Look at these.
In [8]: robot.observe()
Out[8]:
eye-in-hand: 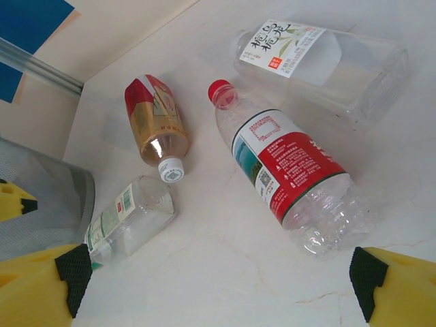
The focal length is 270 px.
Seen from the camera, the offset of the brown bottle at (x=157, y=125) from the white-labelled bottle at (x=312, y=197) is 14.5 centimeters to the left, 7.3 centimeters up and 15.6 centimeters forward.
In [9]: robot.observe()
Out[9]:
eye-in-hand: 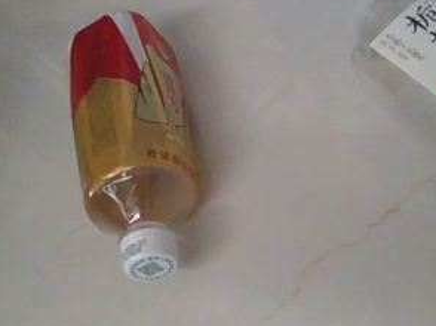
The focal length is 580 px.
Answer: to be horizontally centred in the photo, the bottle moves right.
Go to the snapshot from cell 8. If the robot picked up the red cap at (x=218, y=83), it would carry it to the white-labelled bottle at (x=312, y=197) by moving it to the right in the frame.
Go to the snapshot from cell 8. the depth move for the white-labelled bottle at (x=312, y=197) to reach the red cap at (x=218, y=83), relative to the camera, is farther
